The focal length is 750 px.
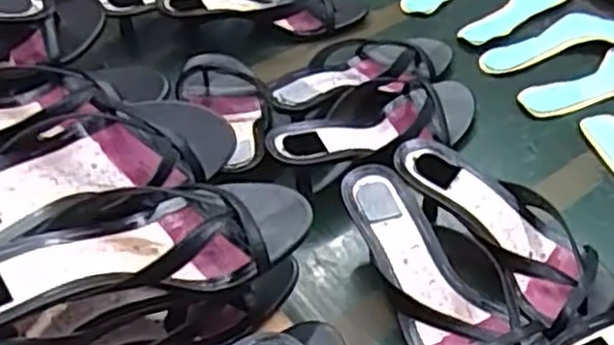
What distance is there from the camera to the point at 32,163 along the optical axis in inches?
22.19

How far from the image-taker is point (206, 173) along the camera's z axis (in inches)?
24.02

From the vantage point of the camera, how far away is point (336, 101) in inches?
28.88

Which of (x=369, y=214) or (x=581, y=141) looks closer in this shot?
(x=369, y=214)

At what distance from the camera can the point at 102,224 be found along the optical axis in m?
0.546

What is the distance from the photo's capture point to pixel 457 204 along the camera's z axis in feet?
2.036

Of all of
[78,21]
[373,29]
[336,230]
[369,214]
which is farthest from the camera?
[373,29]

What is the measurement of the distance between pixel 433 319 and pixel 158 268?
20.5cm

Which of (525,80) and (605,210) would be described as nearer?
(605,210)

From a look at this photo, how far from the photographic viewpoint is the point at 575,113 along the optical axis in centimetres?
77.6

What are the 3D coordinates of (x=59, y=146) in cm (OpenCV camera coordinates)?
(-18.5, -2.0, 59.6)

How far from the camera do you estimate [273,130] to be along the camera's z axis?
692 mm

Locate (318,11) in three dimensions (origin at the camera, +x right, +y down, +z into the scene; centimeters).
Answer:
(1.5, -19.2, 89.6)

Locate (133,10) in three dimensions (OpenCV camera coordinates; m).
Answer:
(-0.197, -0.186, 0.890)

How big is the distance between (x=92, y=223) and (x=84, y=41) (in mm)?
267

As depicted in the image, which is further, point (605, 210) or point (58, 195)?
point (605, 210)

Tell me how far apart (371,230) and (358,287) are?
0.059 m

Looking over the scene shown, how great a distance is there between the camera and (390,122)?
766 mm

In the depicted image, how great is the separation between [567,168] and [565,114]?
8.1 centimetres

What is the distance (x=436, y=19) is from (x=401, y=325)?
0.463 meters

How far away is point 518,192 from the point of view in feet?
2.132

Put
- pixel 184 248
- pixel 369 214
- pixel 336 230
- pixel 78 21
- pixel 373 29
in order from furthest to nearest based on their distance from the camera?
pixel 373 29, pixel 78 21, pixel 336 230, pixel 369 214, pixel 184 248

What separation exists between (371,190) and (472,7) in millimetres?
403
